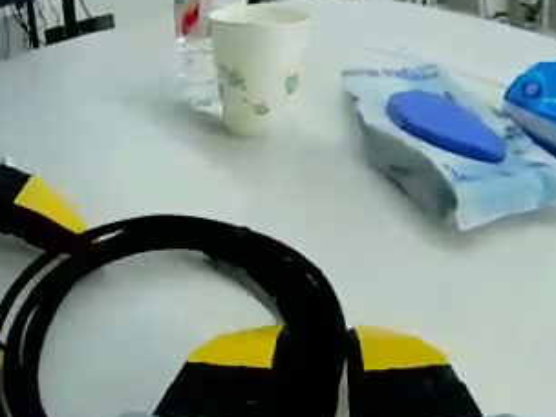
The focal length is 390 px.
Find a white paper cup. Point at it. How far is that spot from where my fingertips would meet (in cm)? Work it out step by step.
Where the fingertips would meet: pixel (346, 316), depth ≈ 12.8 cm
White paper cup: pixel (258, 41), depth ≈ 23.3 cm
Forward = object depth − fingertip depth = 23.3 − 12.8 = 10.5 cm
Right of the fingertips ≈ -4.6 cm
Down from the fingertips ≈ -12.8 cm
Distance = √(forward² + right² + down²) = √(10.5² + (-4.6)² + (-12.8)²) = 17.2 cm
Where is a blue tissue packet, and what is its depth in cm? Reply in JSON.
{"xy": [461, 191], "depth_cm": 17.6}
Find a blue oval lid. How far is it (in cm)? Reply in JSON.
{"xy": [432, 117], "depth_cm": 26.1}
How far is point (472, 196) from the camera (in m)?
0.176
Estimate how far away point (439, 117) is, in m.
0.264
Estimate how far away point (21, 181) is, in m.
0.151
